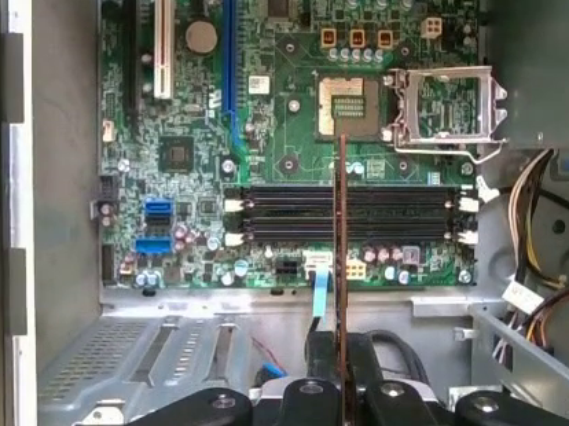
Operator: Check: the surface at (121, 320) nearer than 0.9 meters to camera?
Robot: Yes
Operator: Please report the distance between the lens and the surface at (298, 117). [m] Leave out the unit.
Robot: 0.351
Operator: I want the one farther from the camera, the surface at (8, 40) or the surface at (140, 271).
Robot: surface at (140, 271)
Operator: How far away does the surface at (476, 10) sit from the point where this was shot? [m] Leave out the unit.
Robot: 0.347
